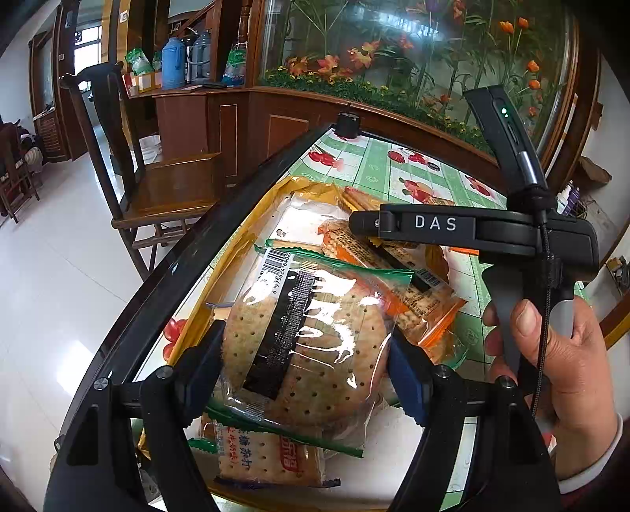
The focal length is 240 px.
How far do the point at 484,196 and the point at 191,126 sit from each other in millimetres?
1431

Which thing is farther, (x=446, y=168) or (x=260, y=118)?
(x=260, y=118)

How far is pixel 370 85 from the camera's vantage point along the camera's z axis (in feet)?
3.29

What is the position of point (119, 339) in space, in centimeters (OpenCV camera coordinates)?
(-15.6, 6.9, 15.4)

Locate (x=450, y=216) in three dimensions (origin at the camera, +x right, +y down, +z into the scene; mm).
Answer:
(68, -19, 96)

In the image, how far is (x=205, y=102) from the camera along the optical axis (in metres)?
1.04

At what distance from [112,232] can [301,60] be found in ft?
5.01

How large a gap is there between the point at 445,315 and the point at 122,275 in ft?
4.50

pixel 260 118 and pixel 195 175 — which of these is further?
pixel 260 118

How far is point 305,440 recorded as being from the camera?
0.260ft

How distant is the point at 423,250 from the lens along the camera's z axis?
0.19 m

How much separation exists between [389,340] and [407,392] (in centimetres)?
2.8

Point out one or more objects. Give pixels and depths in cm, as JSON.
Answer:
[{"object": "yellow bag", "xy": [236, 252], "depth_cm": 18.7}, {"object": "round cracker pack", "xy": [311, 343], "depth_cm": 9.7}]

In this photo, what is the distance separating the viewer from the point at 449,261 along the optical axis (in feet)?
0.92

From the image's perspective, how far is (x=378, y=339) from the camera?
9.7 centimetres

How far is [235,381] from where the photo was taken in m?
0.09

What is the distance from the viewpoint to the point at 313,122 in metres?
1.16

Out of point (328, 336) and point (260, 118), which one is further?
point (260, 118)
